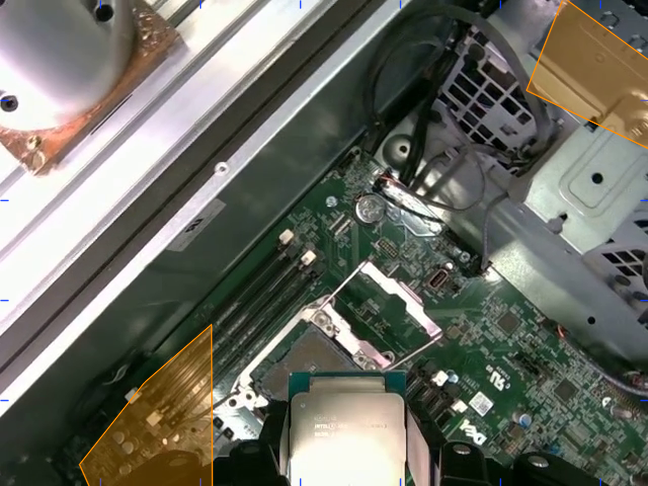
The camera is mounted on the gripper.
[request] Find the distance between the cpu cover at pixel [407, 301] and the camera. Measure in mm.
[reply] 275 mm.
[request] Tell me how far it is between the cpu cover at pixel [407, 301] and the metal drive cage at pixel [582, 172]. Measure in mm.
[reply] 129 mm.
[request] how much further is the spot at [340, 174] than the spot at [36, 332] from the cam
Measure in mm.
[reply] 157 mm.
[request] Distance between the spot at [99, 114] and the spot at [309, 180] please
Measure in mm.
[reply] 174 mm.
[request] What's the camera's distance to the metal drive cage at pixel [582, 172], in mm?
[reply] 201 mm.
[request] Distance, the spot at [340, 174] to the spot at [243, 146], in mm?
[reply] 157 mm.
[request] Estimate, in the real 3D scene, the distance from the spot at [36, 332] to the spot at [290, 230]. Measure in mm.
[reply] 173 mm.
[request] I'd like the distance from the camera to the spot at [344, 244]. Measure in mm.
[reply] 281 mm.
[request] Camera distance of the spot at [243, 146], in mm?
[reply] 135 mm.
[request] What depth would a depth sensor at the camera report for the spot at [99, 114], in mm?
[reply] 305 mm.
